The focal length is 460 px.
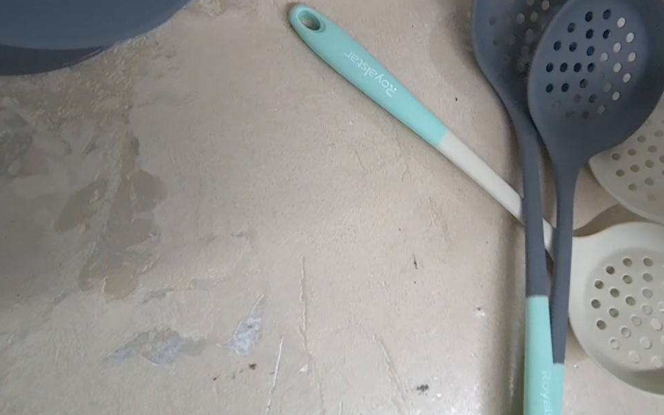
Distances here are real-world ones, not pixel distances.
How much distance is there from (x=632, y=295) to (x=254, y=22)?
0.28 meters

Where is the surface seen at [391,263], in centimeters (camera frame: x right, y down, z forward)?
(3.5, 3.0, 26.6)

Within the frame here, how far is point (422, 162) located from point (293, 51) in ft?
0.32

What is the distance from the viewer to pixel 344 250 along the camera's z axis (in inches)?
10.34

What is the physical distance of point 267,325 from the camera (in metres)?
0.25

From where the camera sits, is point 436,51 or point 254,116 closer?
point 254,116

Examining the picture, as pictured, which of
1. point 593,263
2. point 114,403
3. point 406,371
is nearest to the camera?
point 114,403

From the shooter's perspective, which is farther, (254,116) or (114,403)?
(254,116)

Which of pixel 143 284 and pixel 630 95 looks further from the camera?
pixel 630 95

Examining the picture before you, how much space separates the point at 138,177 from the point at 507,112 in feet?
0.73

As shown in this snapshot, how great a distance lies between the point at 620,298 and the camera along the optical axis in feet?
0.89

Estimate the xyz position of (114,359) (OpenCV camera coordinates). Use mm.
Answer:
(-98, 66, 237)

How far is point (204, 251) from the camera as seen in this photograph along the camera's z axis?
250mm

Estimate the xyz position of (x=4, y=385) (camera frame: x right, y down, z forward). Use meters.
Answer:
(-0.139, 0.072, 0.229)

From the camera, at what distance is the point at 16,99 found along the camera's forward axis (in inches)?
9.65

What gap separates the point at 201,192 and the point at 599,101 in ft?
0.82

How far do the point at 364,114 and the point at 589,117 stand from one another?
0.15 metres

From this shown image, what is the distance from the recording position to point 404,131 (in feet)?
0.91

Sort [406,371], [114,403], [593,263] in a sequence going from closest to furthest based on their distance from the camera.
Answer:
[114,403] → [406,371] → [593,263]

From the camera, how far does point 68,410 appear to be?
9.12 inches

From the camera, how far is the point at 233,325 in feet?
0.81

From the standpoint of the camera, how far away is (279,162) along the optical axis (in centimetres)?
26.3
